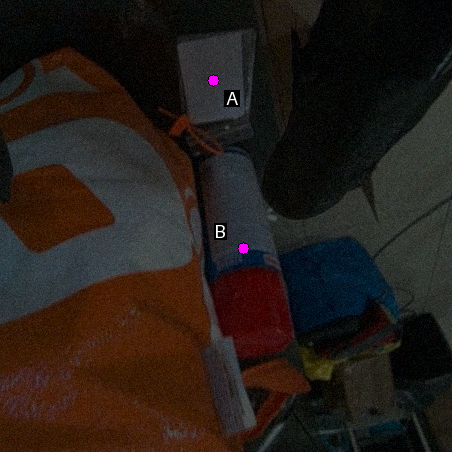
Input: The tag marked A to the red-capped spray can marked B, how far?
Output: ~15.1 centimetres.
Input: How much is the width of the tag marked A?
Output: ~6.4 centimetres.
